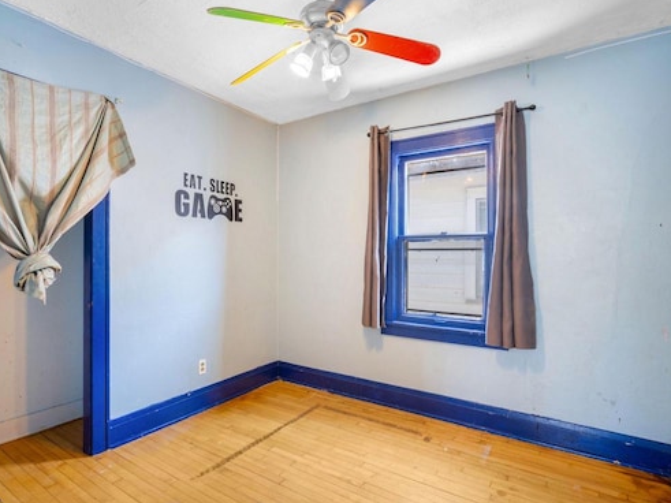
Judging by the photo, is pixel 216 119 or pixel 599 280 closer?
pixel 599 280

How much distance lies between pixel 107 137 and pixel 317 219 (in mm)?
1955

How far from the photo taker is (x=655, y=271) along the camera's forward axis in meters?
2.42

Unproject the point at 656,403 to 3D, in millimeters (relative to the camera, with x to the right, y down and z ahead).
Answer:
(1978, 947, 2406)

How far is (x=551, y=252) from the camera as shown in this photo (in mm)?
2695

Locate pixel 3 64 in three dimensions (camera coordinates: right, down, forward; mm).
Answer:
(-1892, -1059, 1947)

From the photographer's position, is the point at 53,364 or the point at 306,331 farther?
the point at 306,331

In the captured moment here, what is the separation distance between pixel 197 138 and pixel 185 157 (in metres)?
0.23

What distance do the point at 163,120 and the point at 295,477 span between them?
8.88 ft

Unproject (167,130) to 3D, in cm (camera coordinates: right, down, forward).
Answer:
(-135, -96, 281)

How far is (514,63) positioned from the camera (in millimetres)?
2799

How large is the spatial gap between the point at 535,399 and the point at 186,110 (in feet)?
11.5

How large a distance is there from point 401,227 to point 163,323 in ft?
7.12

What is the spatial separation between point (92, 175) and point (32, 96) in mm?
521

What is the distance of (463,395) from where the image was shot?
9.76 feet

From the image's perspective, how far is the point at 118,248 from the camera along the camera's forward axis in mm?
2486

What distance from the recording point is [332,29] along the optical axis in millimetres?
1816

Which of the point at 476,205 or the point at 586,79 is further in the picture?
the point at 476,205

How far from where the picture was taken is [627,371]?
248cm

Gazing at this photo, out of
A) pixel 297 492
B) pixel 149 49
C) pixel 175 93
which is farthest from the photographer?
pixel 175 93

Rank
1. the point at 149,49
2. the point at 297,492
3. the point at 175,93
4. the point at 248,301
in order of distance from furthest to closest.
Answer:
1. the point at 248,301
2. the point at 175,93
3. the point at 149,49
4. the point at 297,492

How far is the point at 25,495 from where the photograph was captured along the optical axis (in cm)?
189

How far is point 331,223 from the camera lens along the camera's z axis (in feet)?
11.9
